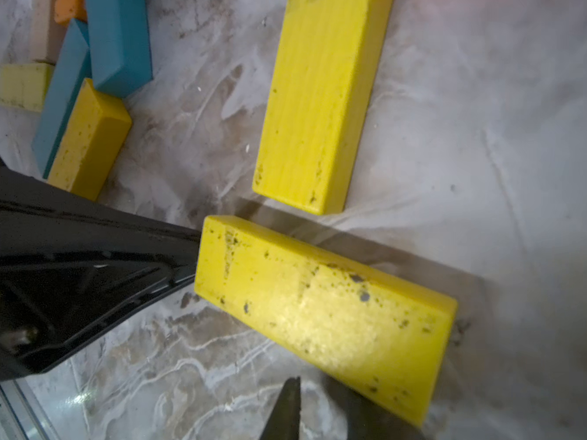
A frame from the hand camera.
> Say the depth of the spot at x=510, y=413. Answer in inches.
It's 2.7 inches away.
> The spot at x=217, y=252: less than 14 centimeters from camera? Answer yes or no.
Yes
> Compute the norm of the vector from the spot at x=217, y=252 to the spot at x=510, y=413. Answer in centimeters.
roughly 9.7 centimeters
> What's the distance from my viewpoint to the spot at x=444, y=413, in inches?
3.1 inches from the camera.
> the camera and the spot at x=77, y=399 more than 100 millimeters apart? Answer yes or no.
Yes
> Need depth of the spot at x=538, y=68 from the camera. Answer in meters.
Maybe 0.065 meters.
